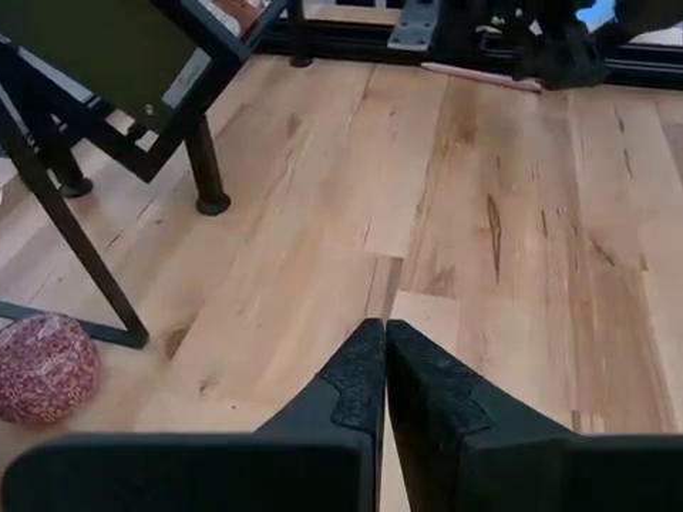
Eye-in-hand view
* **true distance the red speckled bowl at <33, 369> to point <608, 313>:** 36 cm
* **sensor-to-point <242, 137> distance:** 48 cm
* **the red speckled bowl at <33, 369> distance from lens:** 25 cm
* **distance camera to point <557, 74>:** 38 cm
* **point <242, 137> to point <96, 276> straight line:** 26 cm
* **far object point <608, 313> vs point <458, 50>:** Point <458, 50>
* **point <96, 276> depth (from camera):** 25 cm
* **est. distance point <458, 50> to point <265, 407>:** 48 cm
